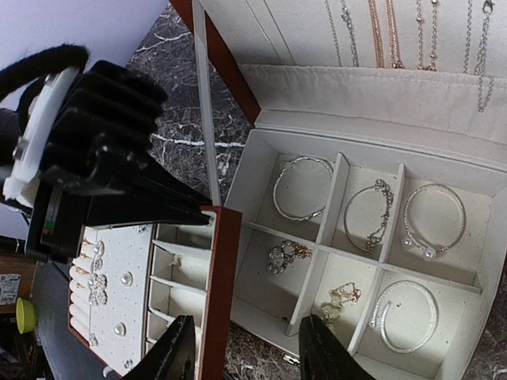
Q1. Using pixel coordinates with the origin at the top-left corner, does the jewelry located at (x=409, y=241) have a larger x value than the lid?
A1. Yes.

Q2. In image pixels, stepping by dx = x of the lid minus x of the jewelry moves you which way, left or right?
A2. Left.

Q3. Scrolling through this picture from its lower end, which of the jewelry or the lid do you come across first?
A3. The jewelry.

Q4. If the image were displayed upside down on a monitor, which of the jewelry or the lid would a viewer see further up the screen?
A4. The jewelry.

